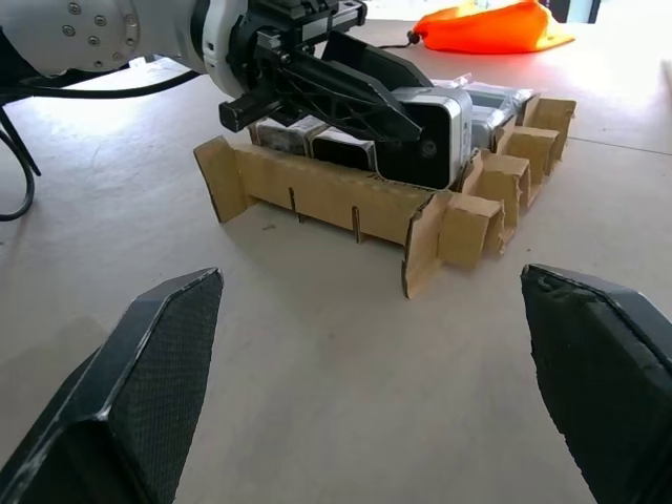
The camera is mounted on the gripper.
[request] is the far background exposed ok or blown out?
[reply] Blown out toward the top right
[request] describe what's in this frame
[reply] A robot arm's black gripper is holding a silver and black boxy item at a cardboard divider tray on a pale surface, with another gripper's dark fingers in the foreground and an orange bag-like item behind.
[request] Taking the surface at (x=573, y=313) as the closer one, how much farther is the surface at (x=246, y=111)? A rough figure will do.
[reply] about 13 cm
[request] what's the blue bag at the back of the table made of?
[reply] It's orange, not blue; looks like thin fabric or plastic
